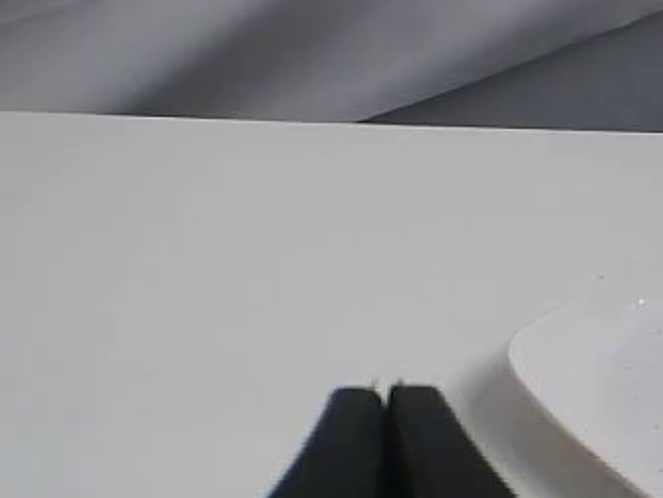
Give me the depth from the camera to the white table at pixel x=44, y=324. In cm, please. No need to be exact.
about 39 cm
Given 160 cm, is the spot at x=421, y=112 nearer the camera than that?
yes
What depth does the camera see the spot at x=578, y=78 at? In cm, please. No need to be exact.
about 69 cm
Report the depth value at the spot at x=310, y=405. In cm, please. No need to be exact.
about 35 cm
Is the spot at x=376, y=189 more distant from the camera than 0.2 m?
yes
